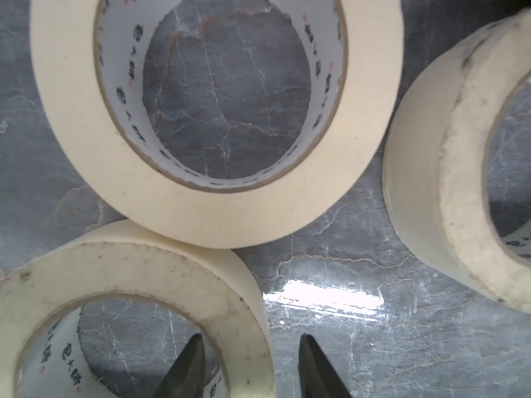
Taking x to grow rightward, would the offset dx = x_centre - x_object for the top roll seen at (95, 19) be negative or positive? positive
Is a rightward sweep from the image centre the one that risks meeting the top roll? no
